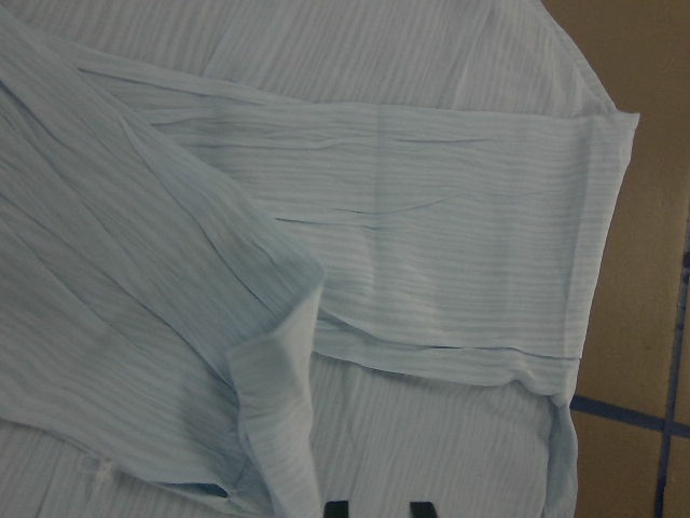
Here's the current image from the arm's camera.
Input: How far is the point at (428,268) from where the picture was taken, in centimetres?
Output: Close to 28.5 centimetres.
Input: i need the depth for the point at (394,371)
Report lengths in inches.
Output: 10.5 inches, roughly.
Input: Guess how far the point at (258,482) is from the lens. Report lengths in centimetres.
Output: That's 22.8 centimetres.
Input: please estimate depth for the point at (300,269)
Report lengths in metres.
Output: It's about 0.245 metres away.
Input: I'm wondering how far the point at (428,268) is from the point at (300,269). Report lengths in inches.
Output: That's roughly 3.1 inches.
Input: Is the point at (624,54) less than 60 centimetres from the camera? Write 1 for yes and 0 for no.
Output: 1
